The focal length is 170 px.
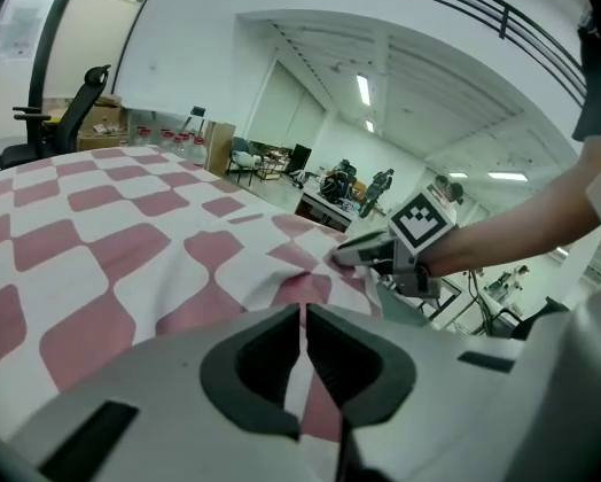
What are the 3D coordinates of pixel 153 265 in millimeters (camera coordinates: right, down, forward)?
(-160, 31, 157)

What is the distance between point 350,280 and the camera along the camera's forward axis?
0.270 m

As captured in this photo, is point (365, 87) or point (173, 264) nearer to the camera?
point (173, 264)

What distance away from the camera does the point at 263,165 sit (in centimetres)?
373.1

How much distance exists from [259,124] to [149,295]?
4.240 meters

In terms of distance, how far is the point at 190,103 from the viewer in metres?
1.775

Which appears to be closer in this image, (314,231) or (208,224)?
(208,224)

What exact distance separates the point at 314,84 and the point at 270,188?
10.407 feet

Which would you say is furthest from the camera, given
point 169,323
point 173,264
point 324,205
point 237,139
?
point 237,139

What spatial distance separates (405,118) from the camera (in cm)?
313.0

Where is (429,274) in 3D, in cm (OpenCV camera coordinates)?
(18.9, 5.4, 22.0)

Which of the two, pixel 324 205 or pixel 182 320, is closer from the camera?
pixel 182 320

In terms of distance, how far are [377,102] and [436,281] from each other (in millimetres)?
4608

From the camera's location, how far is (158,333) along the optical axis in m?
0.115

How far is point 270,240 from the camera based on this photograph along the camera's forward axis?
0.939ft

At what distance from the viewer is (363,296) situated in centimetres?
24.6

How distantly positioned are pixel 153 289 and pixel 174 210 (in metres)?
0.151

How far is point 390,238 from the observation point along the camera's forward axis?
230mm

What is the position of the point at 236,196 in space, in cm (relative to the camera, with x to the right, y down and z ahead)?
(-14.3, -9.7, 36.6)

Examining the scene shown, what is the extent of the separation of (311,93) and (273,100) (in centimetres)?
150.2

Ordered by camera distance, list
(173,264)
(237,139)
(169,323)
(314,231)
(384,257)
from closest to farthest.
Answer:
1. (169,323)
2. (173,264)
3. (384,257)
4. (314,231)
5. (237,139)

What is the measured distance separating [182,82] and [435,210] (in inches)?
116.75

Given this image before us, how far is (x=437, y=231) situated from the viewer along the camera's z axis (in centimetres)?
17.6
